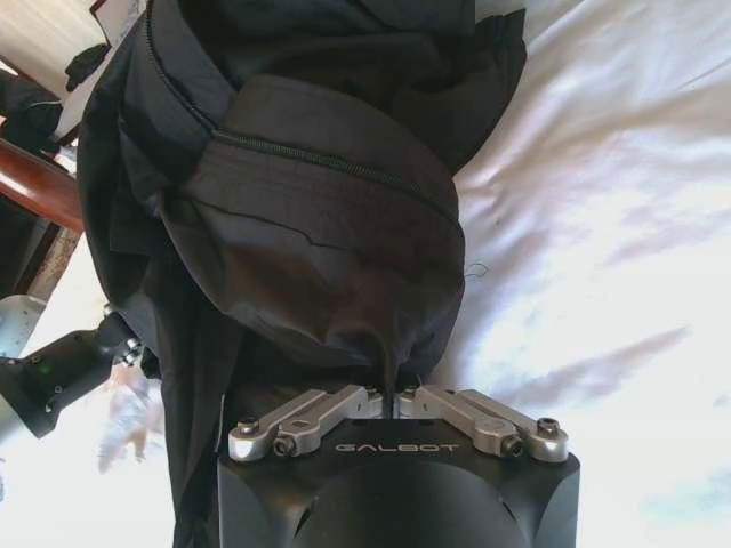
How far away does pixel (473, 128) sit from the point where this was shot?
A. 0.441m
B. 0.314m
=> B.
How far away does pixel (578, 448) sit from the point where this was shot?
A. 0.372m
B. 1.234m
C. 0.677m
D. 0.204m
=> D.
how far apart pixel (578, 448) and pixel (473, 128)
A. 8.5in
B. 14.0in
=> A.
